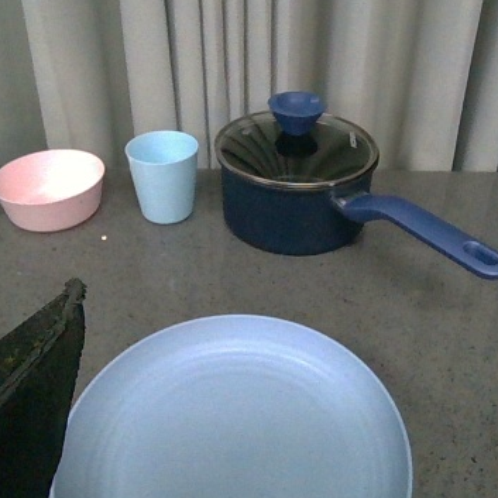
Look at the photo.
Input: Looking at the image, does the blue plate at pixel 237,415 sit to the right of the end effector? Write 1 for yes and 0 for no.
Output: 0
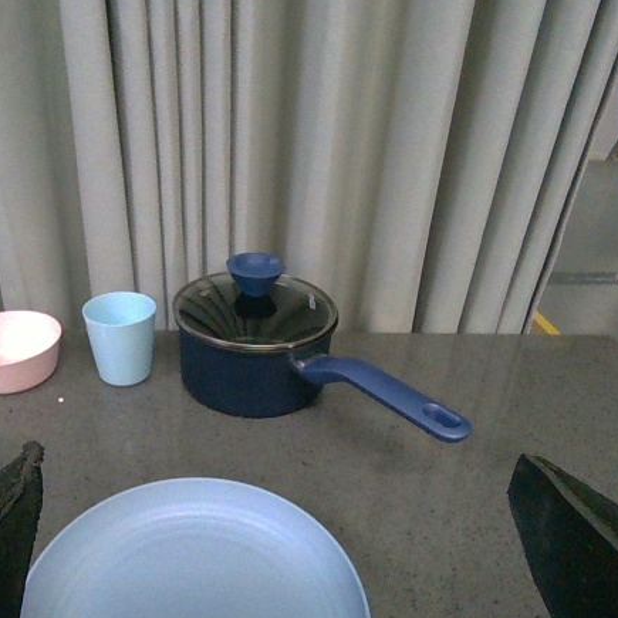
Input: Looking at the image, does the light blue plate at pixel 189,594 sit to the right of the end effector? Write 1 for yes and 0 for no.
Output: 0
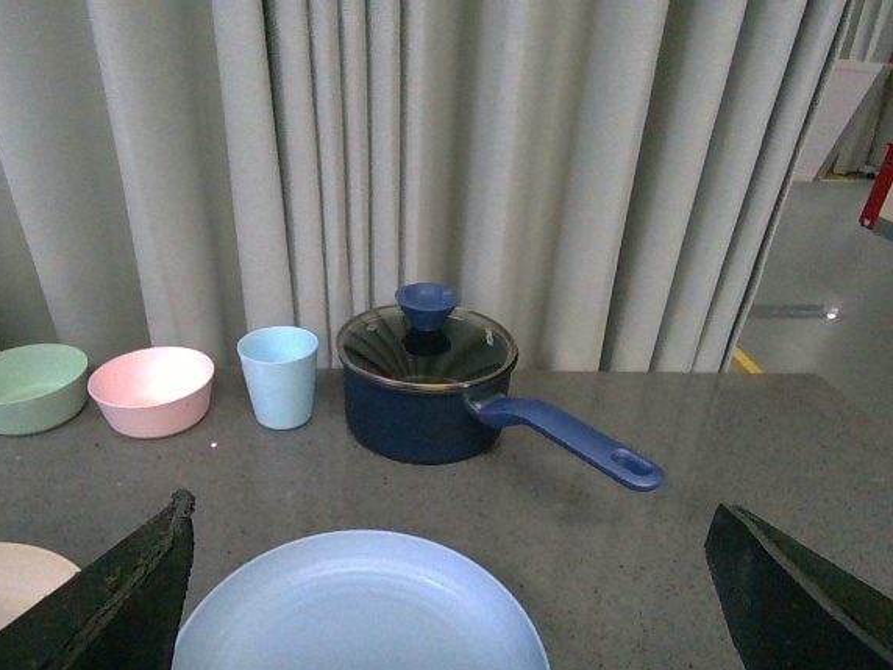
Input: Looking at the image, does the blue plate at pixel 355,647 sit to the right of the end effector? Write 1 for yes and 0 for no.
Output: 0
